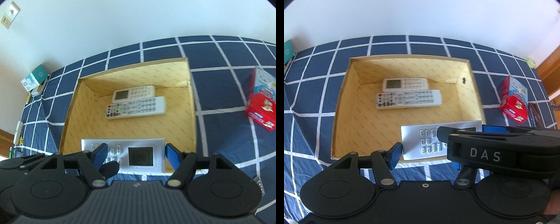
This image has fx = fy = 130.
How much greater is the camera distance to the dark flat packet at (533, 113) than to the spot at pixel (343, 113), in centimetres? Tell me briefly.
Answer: The gap is 17 centimeters.
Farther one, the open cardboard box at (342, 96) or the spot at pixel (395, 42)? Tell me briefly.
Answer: That's the spot at pixel (395, 42).
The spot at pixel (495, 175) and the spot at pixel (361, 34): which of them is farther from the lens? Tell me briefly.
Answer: The spot at pixel (361, 34) is deeper.
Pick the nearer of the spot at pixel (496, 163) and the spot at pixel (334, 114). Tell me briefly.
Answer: The spot at pixel (496, 163).
